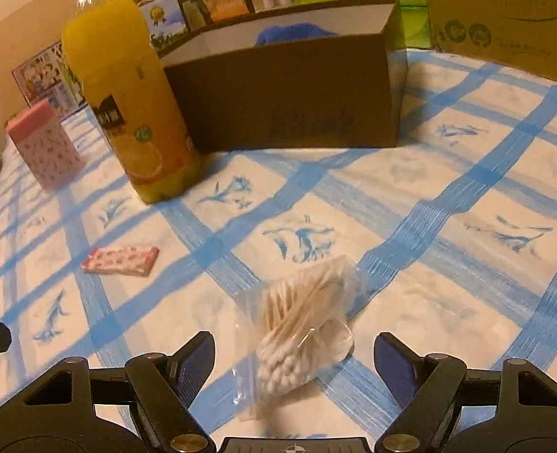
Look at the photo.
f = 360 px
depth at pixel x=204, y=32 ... 55.9 cm
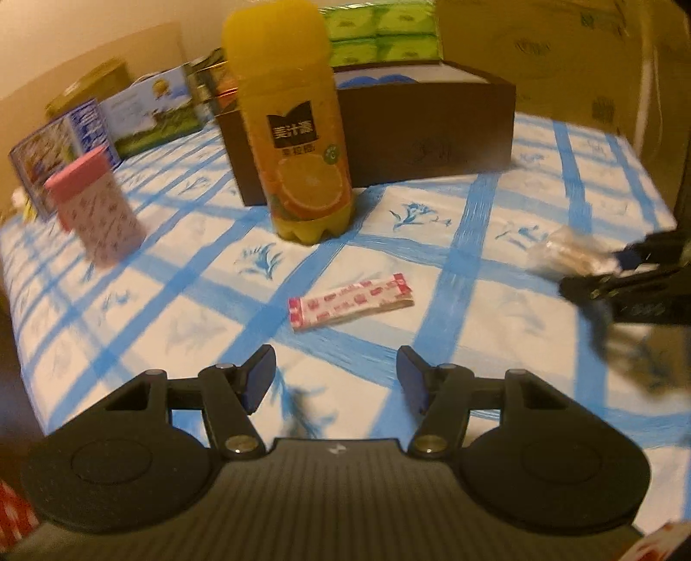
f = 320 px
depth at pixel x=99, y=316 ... 26.6 cm
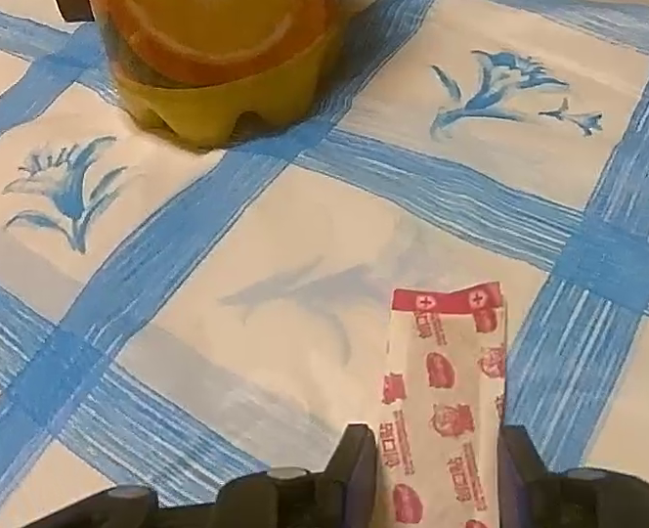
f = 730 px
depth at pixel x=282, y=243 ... 21.5 cm
